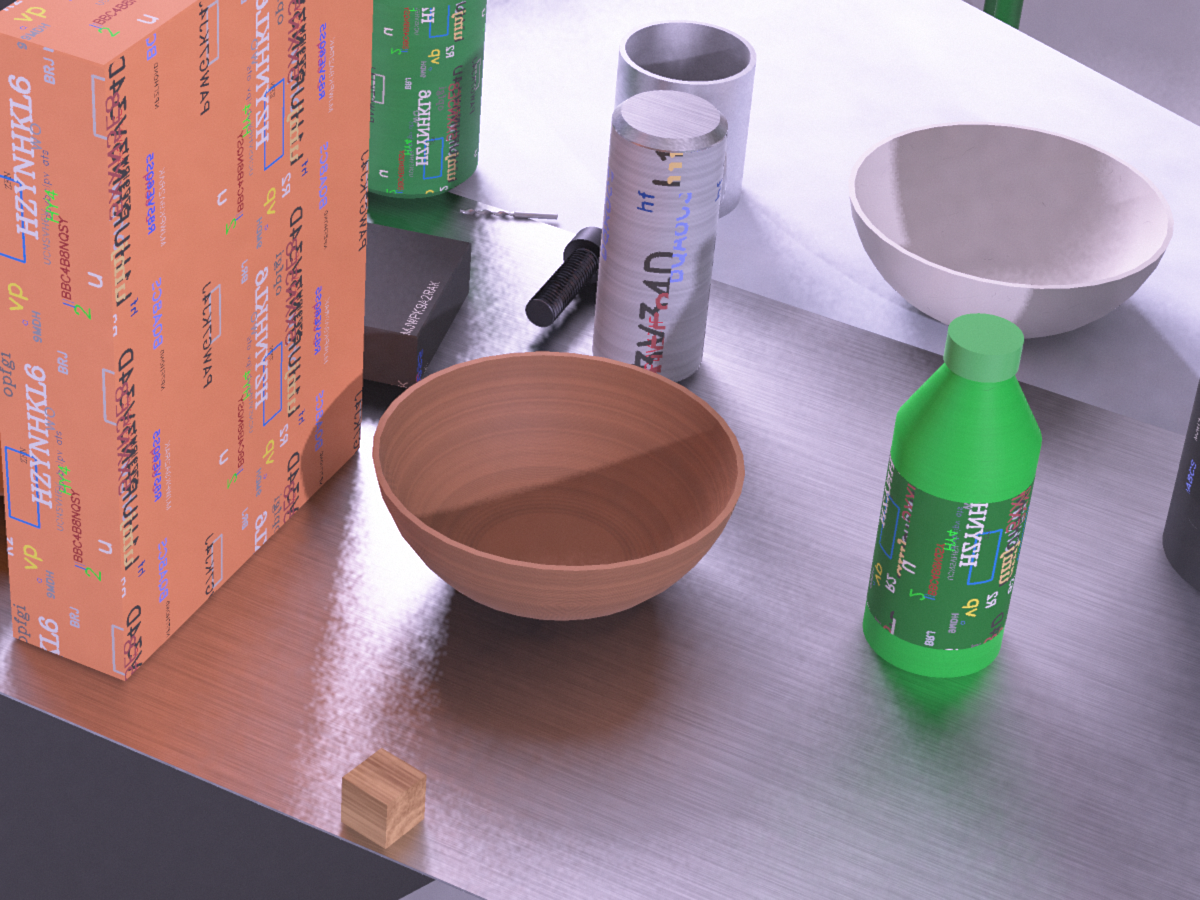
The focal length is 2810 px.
Of the two, the bolt near column 567, row 278 and the block near column 383, row 798, the farther is the bolt.
Measured from the camera, the bowl near column 1007, row 223 is one hundred forty-five centimetres away.
The spot at column 285, row 55 is at a depth of one hundred nine centimetres.
The estimated depth of the spot at column 589, row 274 from the camera is one hundred thirty-eight centimetres.
The spot at column 1033, row 25 has a depth from the camera of three hundred fifty centimetres.
The spot at column 1022, row 411 is at a depth of one hundred twelve centimetres.
The depth of the spot at column 155, row 529 is one hundred eleven centimetres.
The z-distance from the camera to the spot at column 400, row 841 is one hundred seven centimetres.
